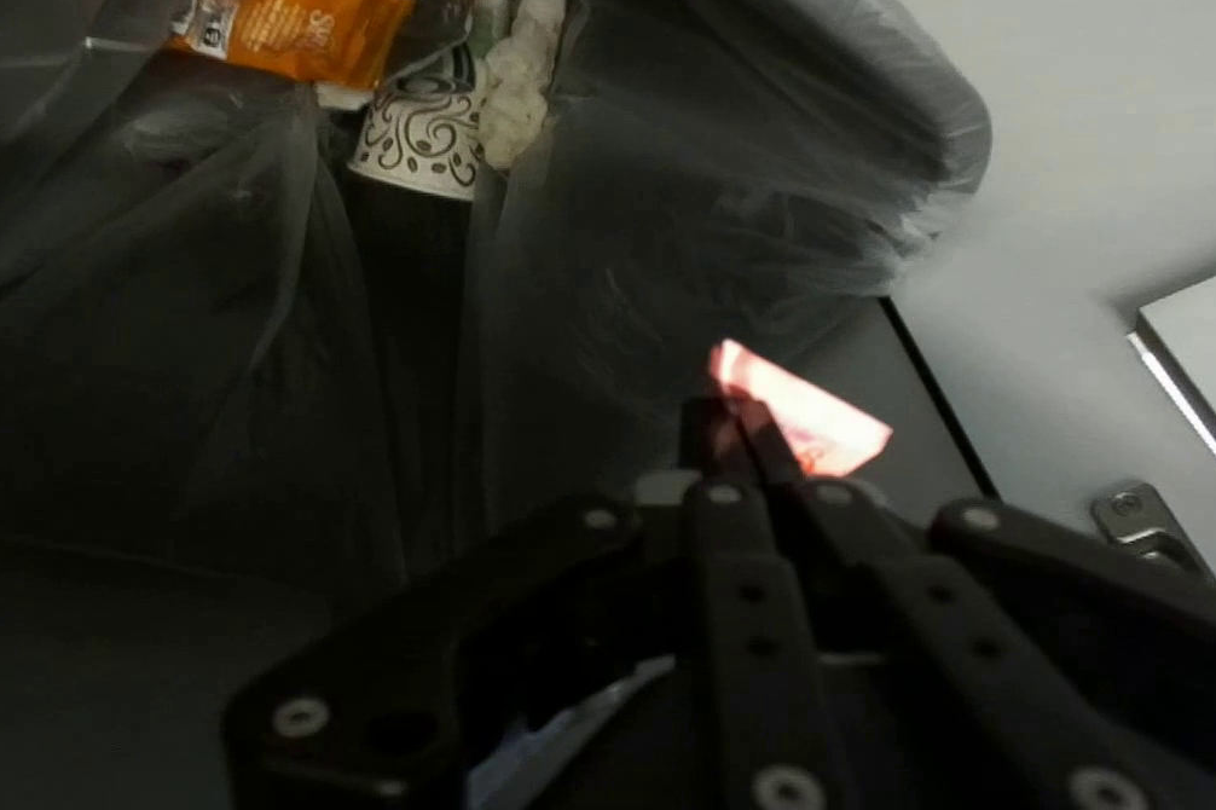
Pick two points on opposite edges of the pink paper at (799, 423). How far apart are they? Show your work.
True size ≈ 3.5 cm
Endpoints: (709, 375), (869, 461)
Size in pixels = √((869 − 709)² + (461 − 375)²) = 182 px
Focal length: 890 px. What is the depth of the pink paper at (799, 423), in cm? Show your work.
Distance = focal length × true size / size in pixels = 890 × 3.5 / 182 = 17.1 cm
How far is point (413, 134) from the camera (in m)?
0.49
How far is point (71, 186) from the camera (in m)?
0.42
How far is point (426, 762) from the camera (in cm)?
8.7
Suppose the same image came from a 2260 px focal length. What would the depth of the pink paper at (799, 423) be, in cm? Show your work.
Distance = focal length × true size / size in pixels = 2260 × 3.5 / 182 = 43.5 cm
